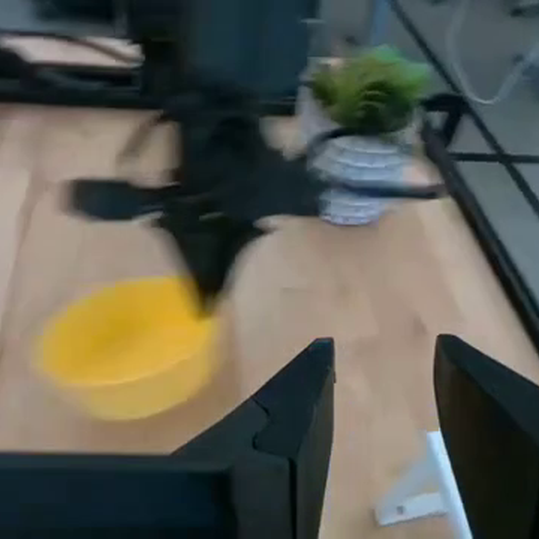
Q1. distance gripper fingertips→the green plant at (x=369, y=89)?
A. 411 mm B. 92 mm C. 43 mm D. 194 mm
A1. A

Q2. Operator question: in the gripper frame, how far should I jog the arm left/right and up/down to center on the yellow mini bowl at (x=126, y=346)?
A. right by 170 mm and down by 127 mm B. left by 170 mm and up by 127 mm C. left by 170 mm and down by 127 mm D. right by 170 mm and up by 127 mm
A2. C

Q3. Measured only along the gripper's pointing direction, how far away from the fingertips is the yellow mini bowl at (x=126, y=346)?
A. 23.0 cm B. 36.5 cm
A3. A

